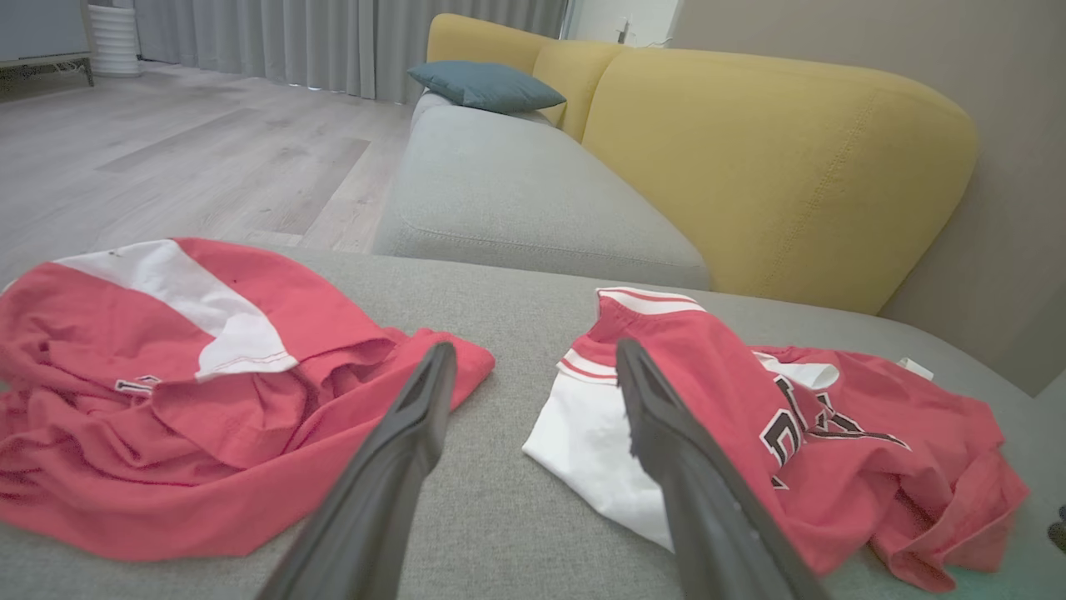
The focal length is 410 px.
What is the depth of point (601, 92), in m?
1.414
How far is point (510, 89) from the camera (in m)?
1.553
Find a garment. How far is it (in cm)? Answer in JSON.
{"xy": [201, 372], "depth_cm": 19.0}
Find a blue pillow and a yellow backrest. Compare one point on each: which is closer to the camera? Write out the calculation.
Blue pillow: pixel (486, 86), depth ≈ 150.7 cm
Yellow backrest: pixel (797, 159), depth ≈ 61.1 cm
Comparison: 61.1 < 150.7
Answer: yellow backrest
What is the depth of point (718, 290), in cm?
75.4
